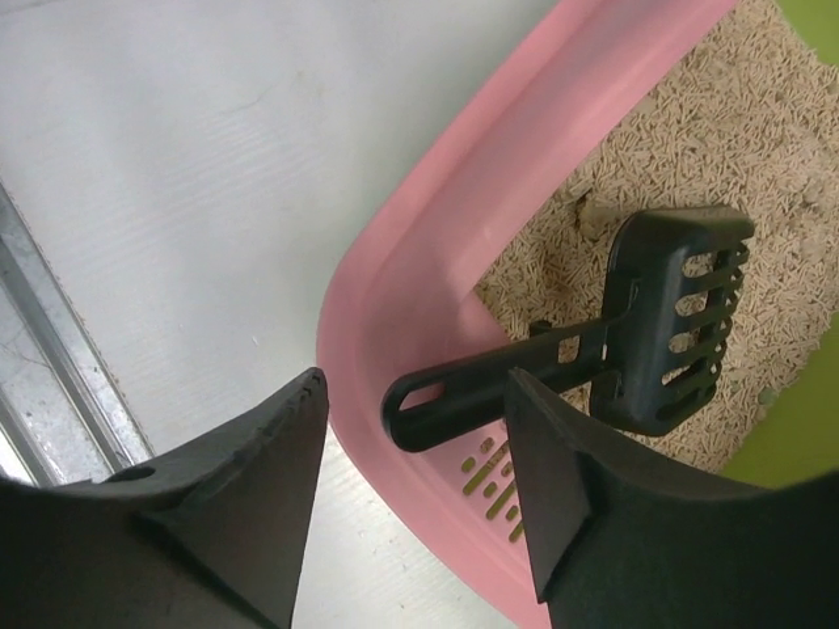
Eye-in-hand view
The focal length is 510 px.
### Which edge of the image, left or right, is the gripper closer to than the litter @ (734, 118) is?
left

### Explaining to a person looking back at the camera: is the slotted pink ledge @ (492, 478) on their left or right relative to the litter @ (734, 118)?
right

